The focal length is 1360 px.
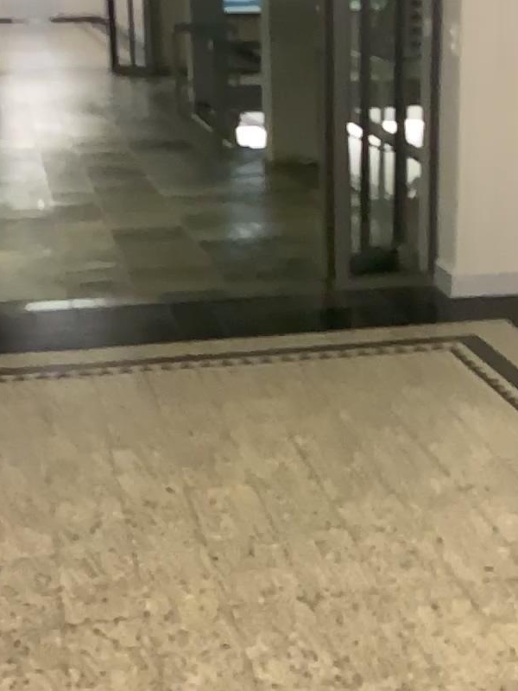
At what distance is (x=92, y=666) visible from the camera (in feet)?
10.0

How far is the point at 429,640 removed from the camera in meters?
3.13

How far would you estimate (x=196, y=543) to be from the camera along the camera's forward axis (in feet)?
12.1

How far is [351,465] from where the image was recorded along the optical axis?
4.20 metres
